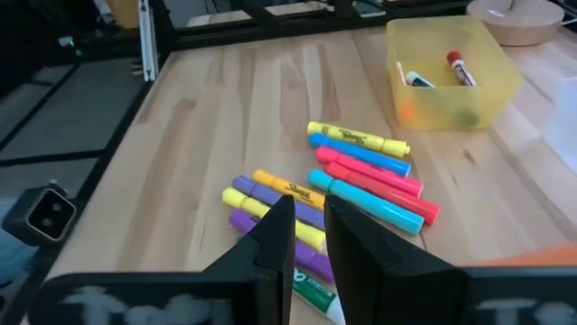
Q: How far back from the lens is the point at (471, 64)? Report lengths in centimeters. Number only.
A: 41.8
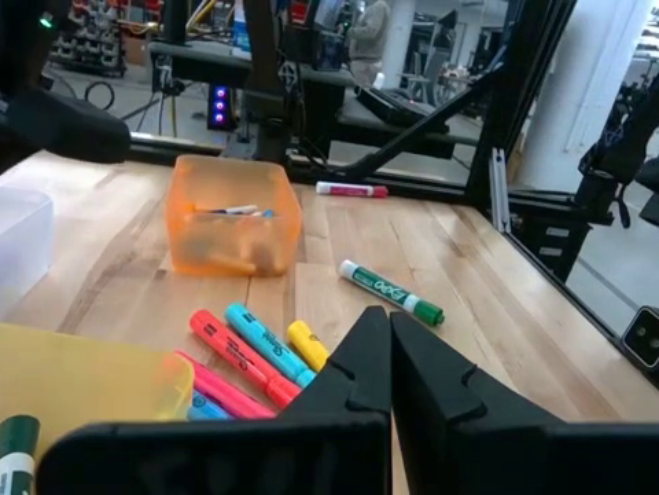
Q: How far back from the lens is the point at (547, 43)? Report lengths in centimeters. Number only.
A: 70.5
